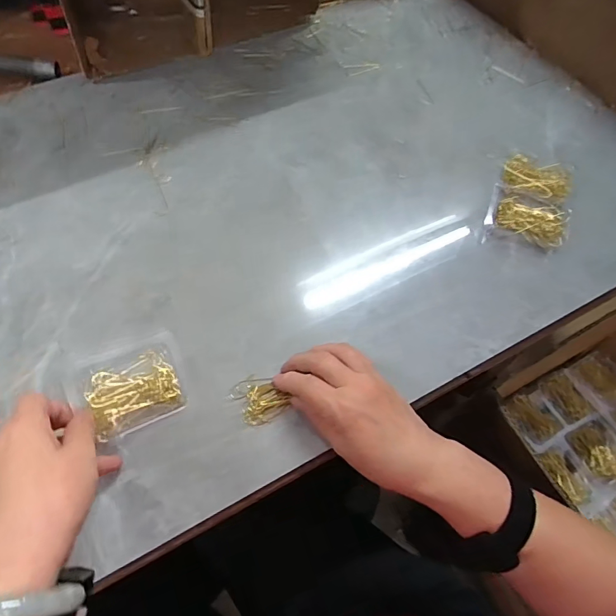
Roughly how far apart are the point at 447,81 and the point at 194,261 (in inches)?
18.29

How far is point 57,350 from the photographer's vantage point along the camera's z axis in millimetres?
400

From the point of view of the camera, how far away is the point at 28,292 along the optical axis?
0.431 meters

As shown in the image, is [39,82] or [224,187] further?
[39,82]

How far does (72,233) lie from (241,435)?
28.8 centimetres

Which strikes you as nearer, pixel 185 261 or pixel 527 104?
pixel 185 261

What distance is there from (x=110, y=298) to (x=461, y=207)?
0.387 metres

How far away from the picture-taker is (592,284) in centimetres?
46.0

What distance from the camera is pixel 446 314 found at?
1.404 feet

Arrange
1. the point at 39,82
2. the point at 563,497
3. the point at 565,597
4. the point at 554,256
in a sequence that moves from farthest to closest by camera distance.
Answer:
the point at 39,82 → the point at 554,256 → the point at 563,497 → the point at 565,597

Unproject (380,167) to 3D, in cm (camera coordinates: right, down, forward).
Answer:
(8.9, -17.3, 53.6)

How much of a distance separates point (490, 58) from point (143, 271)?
24.05 inches

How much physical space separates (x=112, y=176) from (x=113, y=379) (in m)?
0.276

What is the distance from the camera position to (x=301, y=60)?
2.122ft

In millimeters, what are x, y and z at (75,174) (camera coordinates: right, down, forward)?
(-276, -159, 518)

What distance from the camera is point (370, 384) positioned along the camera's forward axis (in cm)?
34.7

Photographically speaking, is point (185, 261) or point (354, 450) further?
point (185, 261)

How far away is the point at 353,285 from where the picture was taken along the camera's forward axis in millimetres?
445

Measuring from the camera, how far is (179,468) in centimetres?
35.5

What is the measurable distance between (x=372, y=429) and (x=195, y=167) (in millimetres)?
376

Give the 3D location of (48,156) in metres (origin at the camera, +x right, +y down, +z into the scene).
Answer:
(-0.315, -0.184, 0.529)

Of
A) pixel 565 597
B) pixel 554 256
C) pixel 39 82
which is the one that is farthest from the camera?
pixel 39 82

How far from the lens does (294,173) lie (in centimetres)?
52.5
